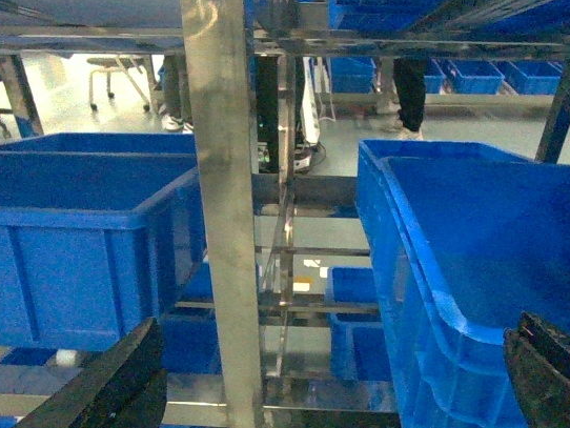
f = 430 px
Operator: Would the shelf post at (x=218, y=174) be farther from the viewpoint than the spot at (x=566, y=119)?
Robot: no
Operator: The spot at (x=240, y=134) — depth?
Robot: 0.296 metres
Operator: how far away is the spot at (x=285, y=194) from the camera in this shot
Robot: 1.058 metres
Operator: If I drew a straight line from the spot at (x=566, y=119) to the shelf post at (x=218, y=174), how long would it be?
Robot: 0.992 metres
Operator: How far off is the spot at (x=567, y=351) from the spot at (x=210, y=146)?
Robot: 0.256 metres
Operator: Checking: how far is the spot at (x=210, y=146) from my camera right now?
Robot: 0.300 metres
